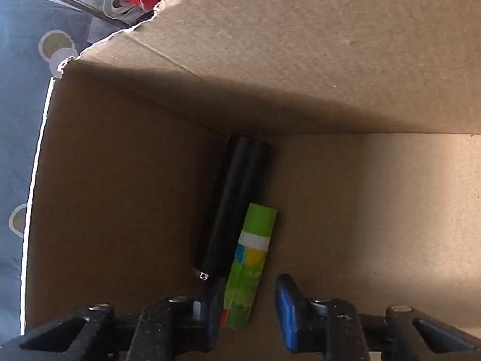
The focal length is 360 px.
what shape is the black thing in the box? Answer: It's a long, straight cylinder.
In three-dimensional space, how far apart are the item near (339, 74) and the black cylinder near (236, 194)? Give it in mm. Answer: ~95 mm
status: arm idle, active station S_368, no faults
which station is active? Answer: Station S_368
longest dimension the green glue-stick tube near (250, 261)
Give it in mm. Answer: ~68 mm
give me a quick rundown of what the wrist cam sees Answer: The camera is looking down into an open cardboard box with a black cylinder and a green patterned stick lying side by side against one wall. Dark gripper fingers show along the bottom edge, and a blue spotted surface is visible outside the box on the left.
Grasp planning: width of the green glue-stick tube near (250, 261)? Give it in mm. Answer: ~16 mm
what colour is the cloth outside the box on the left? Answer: It's blue, with a few pale round spots.
